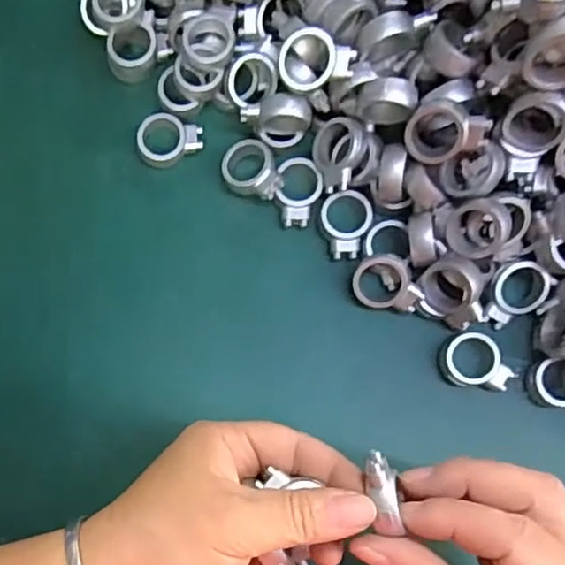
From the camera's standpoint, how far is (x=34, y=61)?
34.7 cm

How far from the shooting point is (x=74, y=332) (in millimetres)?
312

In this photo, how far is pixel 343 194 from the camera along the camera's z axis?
336mm

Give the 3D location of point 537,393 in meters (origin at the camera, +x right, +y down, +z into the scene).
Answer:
(0.121, 0.059, 0.329)

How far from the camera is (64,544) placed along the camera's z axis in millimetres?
213

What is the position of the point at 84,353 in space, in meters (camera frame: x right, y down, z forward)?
(-0.106, 0.037, 0.309)

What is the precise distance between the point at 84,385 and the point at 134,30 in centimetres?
18.4

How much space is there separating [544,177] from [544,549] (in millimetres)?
177

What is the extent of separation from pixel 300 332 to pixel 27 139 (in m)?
0.18

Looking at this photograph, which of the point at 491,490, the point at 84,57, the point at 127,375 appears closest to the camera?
the point at 491,490

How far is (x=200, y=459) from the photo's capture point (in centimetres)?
23.0

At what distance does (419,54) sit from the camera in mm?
323

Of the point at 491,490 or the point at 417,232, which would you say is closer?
the point at 491,490

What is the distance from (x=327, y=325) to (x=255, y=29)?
0.499 feet

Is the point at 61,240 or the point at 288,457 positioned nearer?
the point at 288,457

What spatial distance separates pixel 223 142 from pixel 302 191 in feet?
0.16

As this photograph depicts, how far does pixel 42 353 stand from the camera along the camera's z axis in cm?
30.6

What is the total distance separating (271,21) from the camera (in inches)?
13.25

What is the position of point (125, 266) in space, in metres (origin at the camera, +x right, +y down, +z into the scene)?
(-0.085, -0.008, 0.325)

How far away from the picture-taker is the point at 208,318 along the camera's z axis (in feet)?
1.07

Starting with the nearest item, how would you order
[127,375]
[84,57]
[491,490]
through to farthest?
[491,490] < [127,375] < [84,57]

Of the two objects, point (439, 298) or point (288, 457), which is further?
point (439, 298)

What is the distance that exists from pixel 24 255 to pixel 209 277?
102 millimetres
